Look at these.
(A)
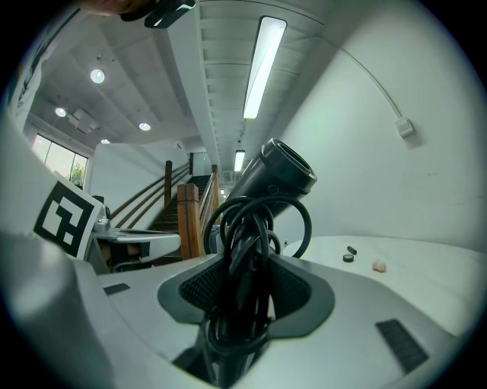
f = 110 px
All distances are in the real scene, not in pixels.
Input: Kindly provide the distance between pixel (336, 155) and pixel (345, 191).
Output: Close to 0.31 metres.
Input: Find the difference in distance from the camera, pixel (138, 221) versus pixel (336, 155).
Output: About 1.00 metres further away.
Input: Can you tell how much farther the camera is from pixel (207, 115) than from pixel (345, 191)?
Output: The gap is 0.73 metres.
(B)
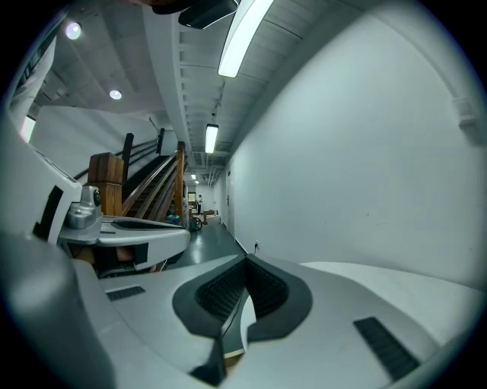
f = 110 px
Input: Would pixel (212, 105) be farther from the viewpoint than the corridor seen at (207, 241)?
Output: No
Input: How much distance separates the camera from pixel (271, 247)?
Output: 1.18 metres from the camera.
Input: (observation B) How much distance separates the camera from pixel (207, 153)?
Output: About 3.20 metres from the camera.
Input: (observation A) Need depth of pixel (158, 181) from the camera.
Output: I'd estimate 2.49 metres.
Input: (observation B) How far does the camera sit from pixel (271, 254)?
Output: About 1.16 metres.
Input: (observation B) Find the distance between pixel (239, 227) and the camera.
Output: Pixel (239, 227) sits about 2.39 metres away.
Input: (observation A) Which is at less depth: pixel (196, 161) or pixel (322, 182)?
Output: Pixel (322, 182) is closer to the camera.
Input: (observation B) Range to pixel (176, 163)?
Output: 2.01 metres or so.
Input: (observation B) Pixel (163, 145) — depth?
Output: That's 3.75 metres.
